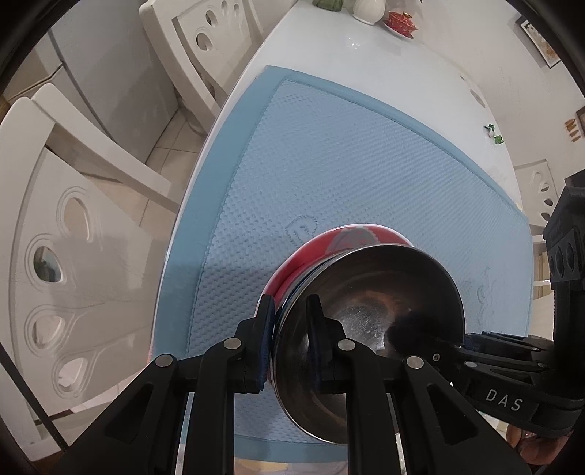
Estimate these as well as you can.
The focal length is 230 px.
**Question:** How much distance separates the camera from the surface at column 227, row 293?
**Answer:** About 17.5 cm.

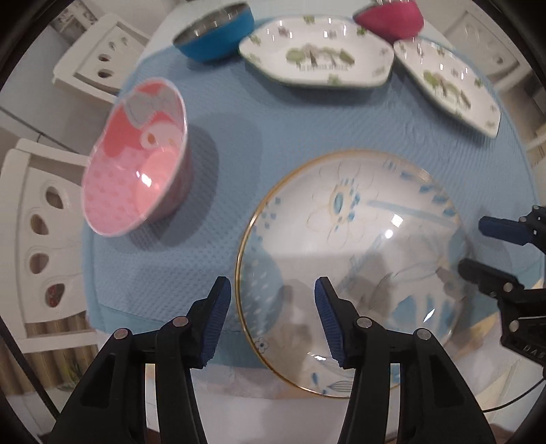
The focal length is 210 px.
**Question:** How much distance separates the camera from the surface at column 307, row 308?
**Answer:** About 17.1 cm.

